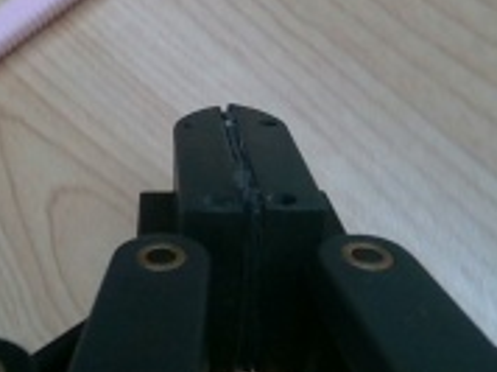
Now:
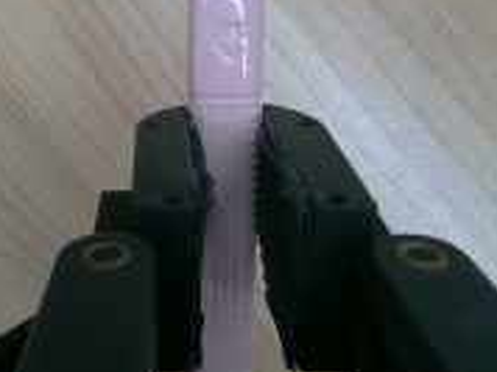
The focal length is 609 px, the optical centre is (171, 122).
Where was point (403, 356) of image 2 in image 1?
on the gripper
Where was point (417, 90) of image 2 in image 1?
out of view
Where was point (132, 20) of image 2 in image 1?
out of view
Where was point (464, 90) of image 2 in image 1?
out of view
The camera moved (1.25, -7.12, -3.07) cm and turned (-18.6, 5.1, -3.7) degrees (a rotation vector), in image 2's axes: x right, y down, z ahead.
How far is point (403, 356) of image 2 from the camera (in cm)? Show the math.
In image 1: it moves with the camera, so can't triangulate
Depth by eye: about 6.1 cm
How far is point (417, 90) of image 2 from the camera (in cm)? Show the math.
In image 1: out of view, so can't triangulate
Depth by eye: about 17.2 cm
